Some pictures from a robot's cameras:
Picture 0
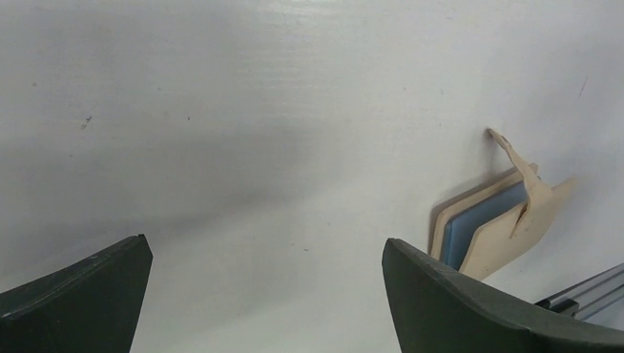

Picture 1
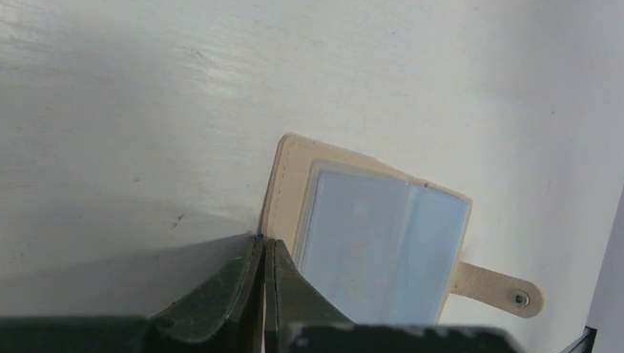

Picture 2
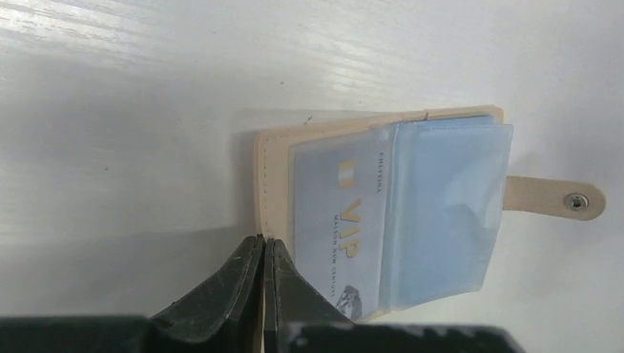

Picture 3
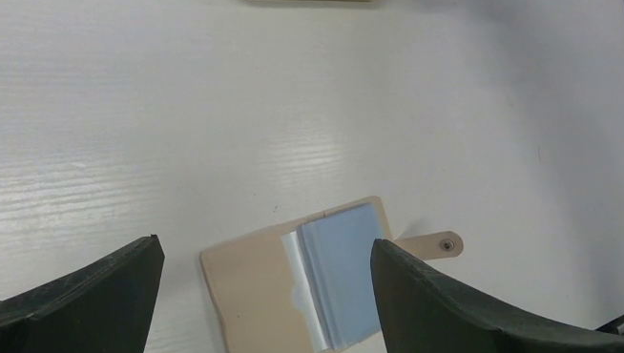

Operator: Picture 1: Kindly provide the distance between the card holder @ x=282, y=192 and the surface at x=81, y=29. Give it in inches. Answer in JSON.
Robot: {"result_in": 3.3}
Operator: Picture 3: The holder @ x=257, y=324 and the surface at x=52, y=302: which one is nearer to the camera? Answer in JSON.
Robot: {"result": "surface at x=52, y=302"}
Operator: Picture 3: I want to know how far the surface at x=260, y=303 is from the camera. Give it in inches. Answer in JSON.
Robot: {"result_in": 10.9}
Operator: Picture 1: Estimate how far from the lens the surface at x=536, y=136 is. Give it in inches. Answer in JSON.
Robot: {"result_in": 12.9}
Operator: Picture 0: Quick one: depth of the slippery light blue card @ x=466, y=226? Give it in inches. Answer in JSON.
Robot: {"result_in": 10.6}
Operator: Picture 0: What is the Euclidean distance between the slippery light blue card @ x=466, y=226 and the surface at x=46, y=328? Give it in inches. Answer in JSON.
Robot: {"result_in": 9.6}
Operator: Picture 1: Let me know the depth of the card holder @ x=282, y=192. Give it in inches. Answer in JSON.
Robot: {"result_in": 6.1}
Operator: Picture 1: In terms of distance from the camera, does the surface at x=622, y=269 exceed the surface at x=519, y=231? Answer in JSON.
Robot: {"result": true}
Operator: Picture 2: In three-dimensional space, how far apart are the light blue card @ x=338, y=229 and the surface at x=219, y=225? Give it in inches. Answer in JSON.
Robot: {"result_in": 2.0}
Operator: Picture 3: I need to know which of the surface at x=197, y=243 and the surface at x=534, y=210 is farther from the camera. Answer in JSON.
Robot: {"result": "surface at x=534, y=210"}
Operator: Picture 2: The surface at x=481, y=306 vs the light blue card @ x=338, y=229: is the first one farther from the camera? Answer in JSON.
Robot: {"result": true}
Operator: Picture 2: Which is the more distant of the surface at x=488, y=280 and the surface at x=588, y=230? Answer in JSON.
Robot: {"result": "surface at x=588, y=230"}
